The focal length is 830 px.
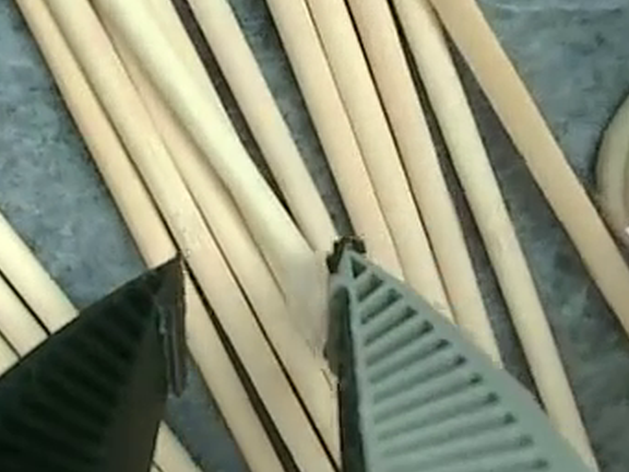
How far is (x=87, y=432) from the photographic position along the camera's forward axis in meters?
0.10

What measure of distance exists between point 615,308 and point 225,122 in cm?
7.7

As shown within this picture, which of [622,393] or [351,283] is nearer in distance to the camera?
[351,283]

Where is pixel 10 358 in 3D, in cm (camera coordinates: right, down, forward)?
(-5.1, 2.1, 13.9)

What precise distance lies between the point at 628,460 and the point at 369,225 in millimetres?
73

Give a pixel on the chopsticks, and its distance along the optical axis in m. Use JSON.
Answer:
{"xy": [192, 106], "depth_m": 0.128}

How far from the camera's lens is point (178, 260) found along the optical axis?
0.405 ft

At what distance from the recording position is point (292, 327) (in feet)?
0.48

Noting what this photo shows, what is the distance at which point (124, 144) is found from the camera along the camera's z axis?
131 mm

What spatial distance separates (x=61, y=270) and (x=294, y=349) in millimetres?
42

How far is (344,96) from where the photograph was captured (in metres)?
0.13

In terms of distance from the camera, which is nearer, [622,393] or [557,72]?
[557,72]

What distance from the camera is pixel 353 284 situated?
11.8cm

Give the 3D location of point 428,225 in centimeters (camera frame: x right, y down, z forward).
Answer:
(1.9, -0.2, 14.3)

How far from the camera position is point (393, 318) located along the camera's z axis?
0.367 ft

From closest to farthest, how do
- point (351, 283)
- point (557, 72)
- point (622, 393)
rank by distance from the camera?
1. point (351, 283)
2. point (557, 72)
3. point (622, 393)

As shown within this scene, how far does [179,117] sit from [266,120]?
0.01 metres

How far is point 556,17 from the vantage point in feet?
0.45
